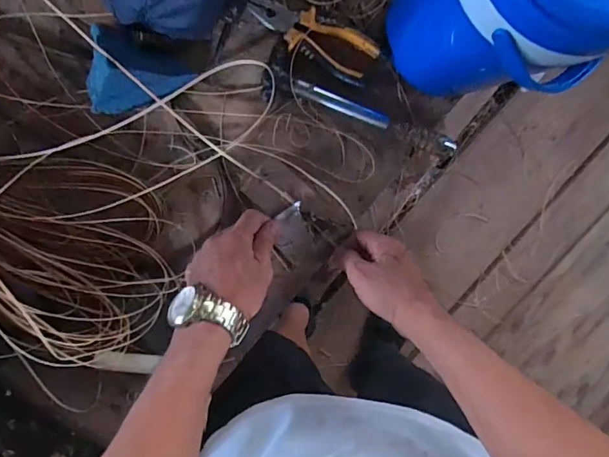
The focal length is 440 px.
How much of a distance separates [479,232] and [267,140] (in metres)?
0.938

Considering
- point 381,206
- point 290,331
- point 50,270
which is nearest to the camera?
point 50,270

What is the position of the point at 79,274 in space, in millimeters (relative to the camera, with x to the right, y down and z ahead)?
(-243, 50, 484)

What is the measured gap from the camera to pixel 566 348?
1.307m

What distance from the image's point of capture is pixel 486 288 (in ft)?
4.212

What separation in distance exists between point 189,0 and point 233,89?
11.4 cm

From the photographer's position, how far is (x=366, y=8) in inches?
20.24

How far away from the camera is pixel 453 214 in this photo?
126.9 centimetres

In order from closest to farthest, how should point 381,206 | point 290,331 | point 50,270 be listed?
point 50,270
point 290,331
point 381,206

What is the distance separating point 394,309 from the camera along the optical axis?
1.384ft

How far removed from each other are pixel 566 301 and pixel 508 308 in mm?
180

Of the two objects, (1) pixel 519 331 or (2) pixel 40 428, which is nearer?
(2) pixel 40 428

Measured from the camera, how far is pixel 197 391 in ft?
1.192

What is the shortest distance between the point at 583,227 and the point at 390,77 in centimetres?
105.8

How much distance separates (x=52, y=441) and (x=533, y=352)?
126.1 centimetres

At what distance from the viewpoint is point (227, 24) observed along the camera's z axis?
492 millimetres

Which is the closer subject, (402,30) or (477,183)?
(402,30)

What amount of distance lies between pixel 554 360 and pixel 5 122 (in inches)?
56.38

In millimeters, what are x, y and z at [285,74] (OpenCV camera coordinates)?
(-21, -172, 501)

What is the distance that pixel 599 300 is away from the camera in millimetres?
1315

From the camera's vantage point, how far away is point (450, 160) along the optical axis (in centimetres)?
125.7

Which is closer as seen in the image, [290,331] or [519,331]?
[290,331]

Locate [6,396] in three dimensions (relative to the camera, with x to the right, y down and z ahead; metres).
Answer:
(-0.330, 0.186, 0.494)
